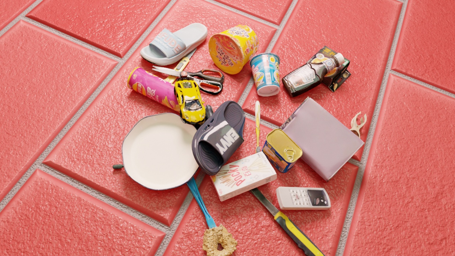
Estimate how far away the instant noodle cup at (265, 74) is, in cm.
101.3
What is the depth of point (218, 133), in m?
0.822
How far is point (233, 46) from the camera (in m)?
0.980
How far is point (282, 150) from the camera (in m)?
0.862
